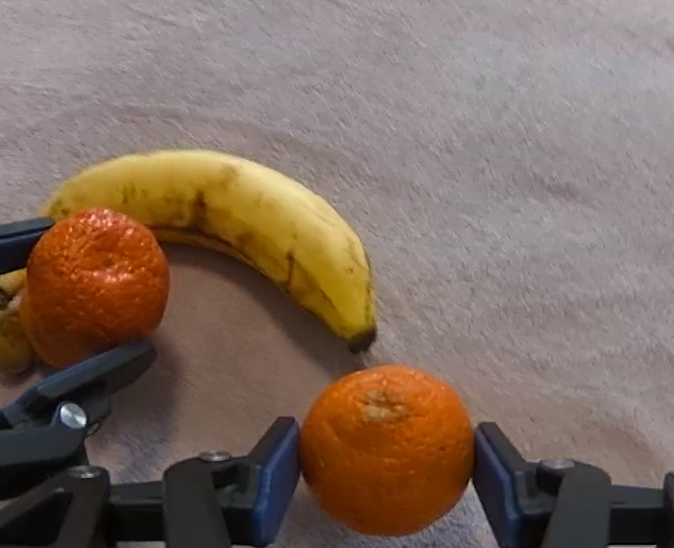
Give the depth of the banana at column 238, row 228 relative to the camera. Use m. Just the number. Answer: 0.213
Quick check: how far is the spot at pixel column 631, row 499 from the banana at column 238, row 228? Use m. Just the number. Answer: 0.162
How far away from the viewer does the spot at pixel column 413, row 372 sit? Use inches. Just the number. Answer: 5.3
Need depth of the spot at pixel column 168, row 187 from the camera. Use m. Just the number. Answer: 0.223
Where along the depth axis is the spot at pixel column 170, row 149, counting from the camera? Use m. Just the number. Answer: 0.275
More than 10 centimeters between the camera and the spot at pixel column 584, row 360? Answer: Yes.
